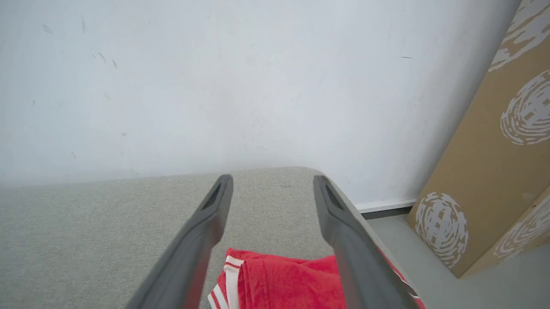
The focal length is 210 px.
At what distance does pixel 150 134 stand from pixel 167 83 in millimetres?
129

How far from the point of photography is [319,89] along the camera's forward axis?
1.650 ft

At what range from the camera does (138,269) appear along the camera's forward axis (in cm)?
23.9

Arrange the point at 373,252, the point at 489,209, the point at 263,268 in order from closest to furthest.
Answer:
the point at 373,252 < the point at 263,268 < the point at 489,209

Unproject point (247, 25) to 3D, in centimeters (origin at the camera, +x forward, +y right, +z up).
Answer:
(40.4, -5.0, 24.7)

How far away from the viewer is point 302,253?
11.05 inches

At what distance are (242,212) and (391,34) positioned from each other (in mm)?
492

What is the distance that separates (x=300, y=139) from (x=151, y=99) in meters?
0.359

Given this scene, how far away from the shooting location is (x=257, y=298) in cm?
20.0

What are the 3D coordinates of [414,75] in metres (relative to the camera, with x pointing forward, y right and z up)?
(0.529, 0.355, 0.198)

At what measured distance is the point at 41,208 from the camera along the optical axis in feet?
1.032

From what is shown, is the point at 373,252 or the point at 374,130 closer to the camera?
the point at 373,252

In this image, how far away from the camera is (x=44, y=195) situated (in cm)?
34.4

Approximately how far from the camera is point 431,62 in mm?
518

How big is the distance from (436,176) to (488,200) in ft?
0.496

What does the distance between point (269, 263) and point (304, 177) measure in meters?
0.251

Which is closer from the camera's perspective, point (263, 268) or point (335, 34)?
point (263, 268)

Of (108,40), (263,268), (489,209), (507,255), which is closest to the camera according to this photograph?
(263,268)

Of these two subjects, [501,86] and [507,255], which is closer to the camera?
[501,86]

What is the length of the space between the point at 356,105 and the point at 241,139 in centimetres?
31.0

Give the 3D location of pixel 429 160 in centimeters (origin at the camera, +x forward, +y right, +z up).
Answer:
(71.2, 52.9, -2.5)

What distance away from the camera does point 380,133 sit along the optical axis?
610 millimetres

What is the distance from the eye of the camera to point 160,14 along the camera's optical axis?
36.6 centimetres
